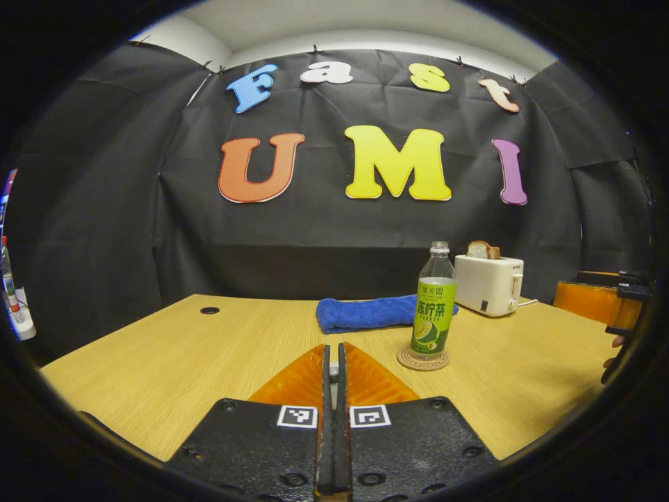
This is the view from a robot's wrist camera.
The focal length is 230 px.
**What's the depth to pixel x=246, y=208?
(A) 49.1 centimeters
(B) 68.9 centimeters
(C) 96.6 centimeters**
B

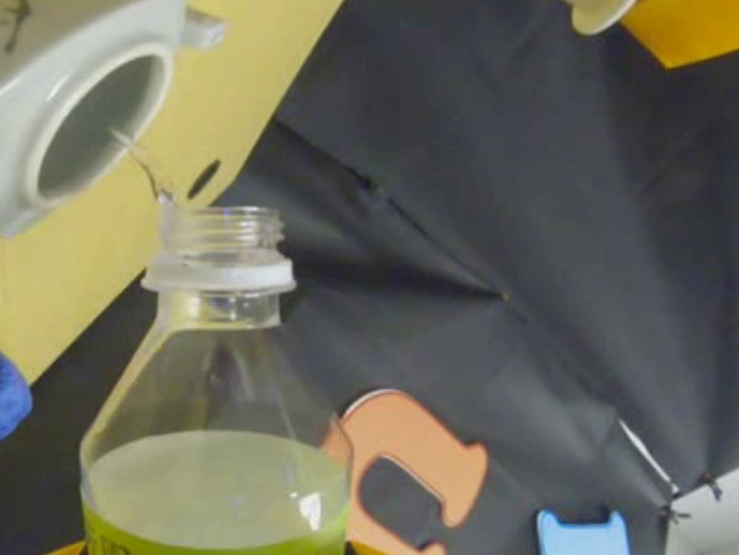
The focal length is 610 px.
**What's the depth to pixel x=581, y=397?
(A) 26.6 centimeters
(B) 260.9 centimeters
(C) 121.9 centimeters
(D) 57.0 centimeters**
C

